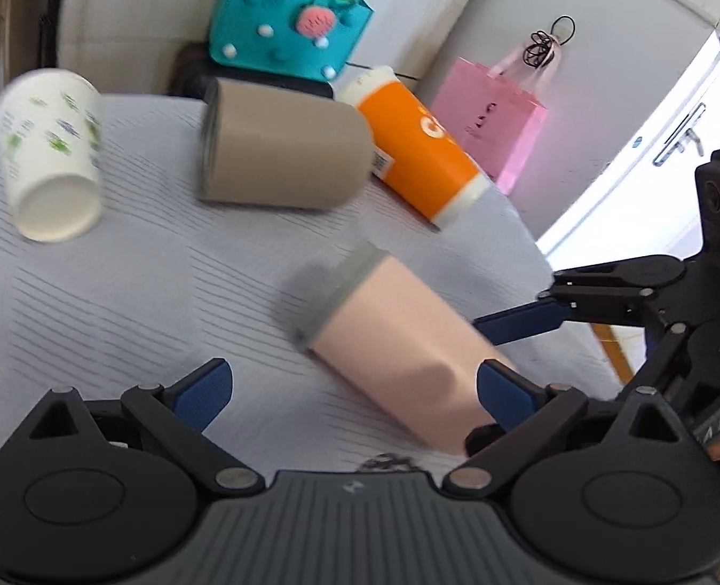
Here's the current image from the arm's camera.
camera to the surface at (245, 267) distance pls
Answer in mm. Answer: 221 mm
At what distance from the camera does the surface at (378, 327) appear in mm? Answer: 172 mm
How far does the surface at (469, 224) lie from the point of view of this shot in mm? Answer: 364 mm
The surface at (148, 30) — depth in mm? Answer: 629 mm
